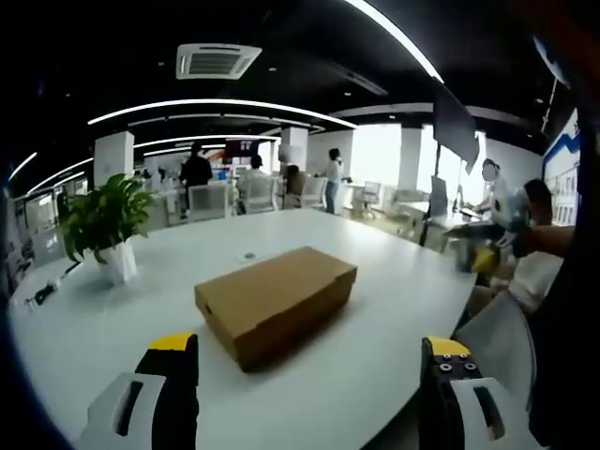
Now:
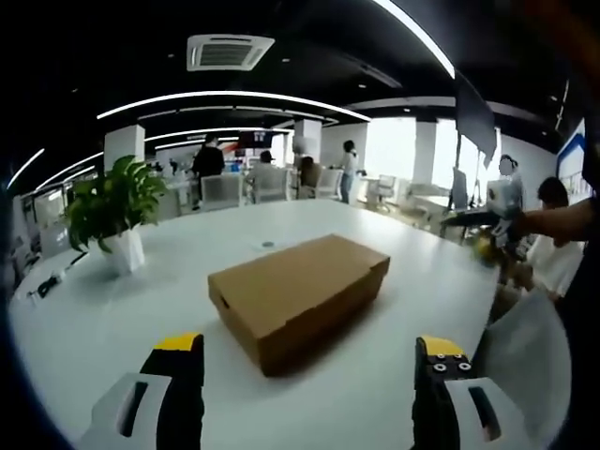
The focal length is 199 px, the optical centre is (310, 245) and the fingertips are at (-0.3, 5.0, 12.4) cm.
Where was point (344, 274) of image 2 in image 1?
[310, 283]
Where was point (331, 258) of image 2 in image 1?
[301, 269]
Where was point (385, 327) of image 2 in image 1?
[352, 331]
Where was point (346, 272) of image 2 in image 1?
[312, 282]
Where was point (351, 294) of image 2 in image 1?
[314, 302]
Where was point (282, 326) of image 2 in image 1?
[253, 329]
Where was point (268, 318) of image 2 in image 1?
[243, 322]
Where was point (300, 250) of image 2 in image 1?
[276, 262]
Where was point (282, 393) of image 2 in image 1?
[260, 388]
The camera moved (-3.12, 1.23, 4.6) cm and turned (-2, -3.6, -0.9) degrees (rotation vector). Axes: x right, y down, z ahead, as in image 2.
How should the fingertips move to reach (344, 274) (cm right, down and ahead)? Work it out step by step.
Match in image 1: (310, 283)
Lens distortion: small
Corrected for the turn = (310, 283) rotated by (2, 3.6, 0.9) degrees = (322, 276)
Shift in x = 322 - 344 = -22 px
Pixels from centre = 322 - 310 = 12 px
Depth = (focal length * move right - pixels from centre * move ahead) / shift = (199 * (-3.12) - 12 * 4.6) / (-22) = (-620.88 - 55.2) / (-22) = -676.08 / (-22) = 30.7 cm
Right of the camera = (x - centre x) * depth / focal length = (344 - 310) * 30.7 / 199 = 5.2 cm
Down from the camera = (y - centre y) * depth / focal length = (274 - 245) * 30.7 / 199 = 4.5 cm
Offset = (right, down, depth) - fingertips = (5.2, 4.5, 30.7) - (-0.3, 5.0, 12.4) = (5.5, -0.5, 18.3) cm
Would the fingertips close on that exact spot? no
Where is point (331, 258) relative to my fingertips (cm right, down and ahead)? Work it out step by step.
Match in image 1: (301, 269)
Lens distortion: small
Corrected for the turn = (301, 269) rotated by (2, 3.6, 0.9) degrees = (313, 262)
Shift in x = 313 - 331 = -18 px
Pixels from centre = 313 - 310 = 3 px
Depth = (focal length * move right - pixels from centre * move ahead) / shift = (199 * (-3.12) - 3 * 4.6) / (-18) = (-620.88 - 13.8) / (-18) = -634.68 / (-18) = 35.3 cm
Right of the camera = (x - centre x) * depth / focal length = (331 - 310) * 35.3 / 199 = 3.7 cm
Down from the camera = (y - centre y) * depth / focal length = (258 - 245) * 35.3 / 199 = 2.3 cm
Offset = (right, down, depth) - fingertips = (3.7, 2.3, 35.3) - (-0.3, 5.0, 12.4) = (4.0, -2.7, 22.9) cm
Would the fingertips close on that exact spot? no
